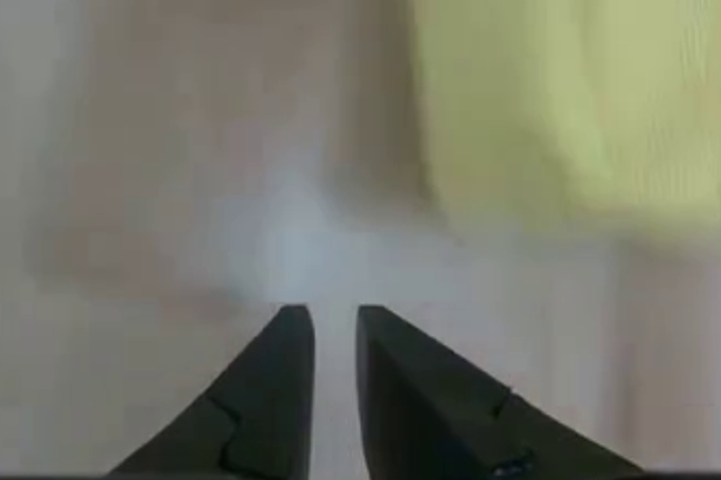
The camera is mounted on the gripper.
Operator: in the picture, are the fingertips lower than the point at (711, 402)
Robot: no
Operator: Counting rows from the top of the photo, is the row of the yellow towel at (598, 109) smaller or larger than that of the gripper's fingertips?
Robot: smaller
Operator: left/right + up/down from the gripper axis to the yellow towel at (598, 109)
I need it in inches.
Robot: 2.2 to the right, 1.0 up
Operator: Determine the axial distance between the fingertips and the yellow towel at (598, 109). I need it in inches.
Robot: 1.6
